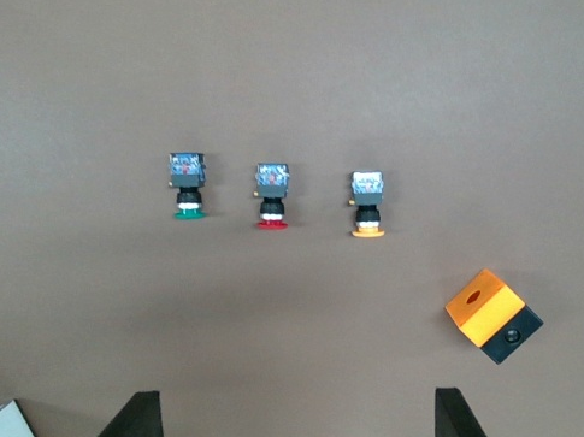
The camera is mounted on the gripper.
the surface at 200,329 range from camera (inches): 24.1
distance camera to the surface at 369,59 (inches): 21.3
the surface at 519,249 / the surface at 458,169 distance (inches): 5.1
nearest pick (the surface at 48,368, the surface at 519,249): surface at 519,249
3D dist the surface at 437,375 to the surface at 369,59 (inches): 16.0
